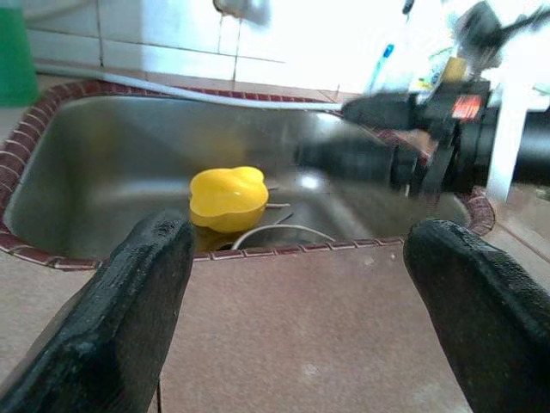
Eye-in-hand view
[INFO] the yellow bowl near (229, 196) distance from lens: 471 millimeters
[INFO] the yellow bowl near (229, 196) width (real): 107 millimeters
